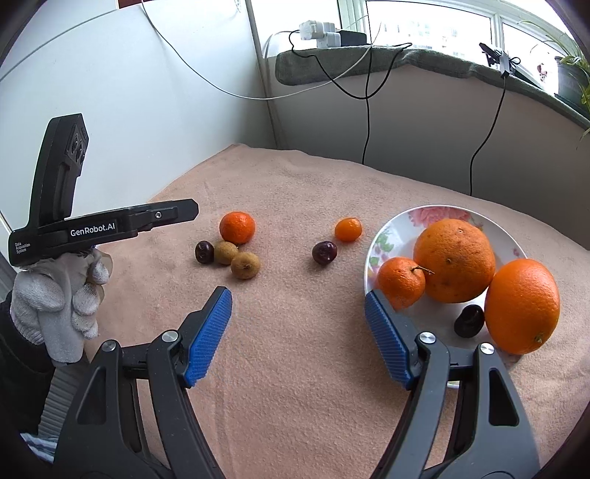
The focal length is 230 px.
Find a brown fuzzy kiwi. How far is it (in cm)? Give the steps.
Location: (244, 263)
Edge pixels: (231, 266), (260, 266)
Apparent size = 260 - 231 = 29 px
True size ~ 2.8 cm
Distance from the camera = focal length * true size / apparent size = 230 * 2.8 / 29 = 22.2 cm
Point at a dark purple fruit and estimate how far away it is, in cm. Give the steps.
Location: (324, 251)
Edge pixels: (315, 261), (333, 243)
Apparent size = sqrt((333 - 315)**2 + (261 - 243)**2) = 25 px
True size ~ 2.4 cm
Distance from the camera = focal length * true size / apparent size = 230 * 2.4 / 25 = 22.1 cm
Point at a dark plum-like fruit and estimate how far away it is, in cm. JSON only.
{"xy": [203, 250], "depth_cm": 23.1}
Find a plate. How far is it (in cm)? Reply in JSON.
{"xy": [396, 238], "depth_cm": 19.2}
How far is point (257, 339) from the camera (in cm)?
16.8
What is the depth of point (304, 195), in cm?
29.7
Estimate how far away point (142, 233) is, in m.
0.30
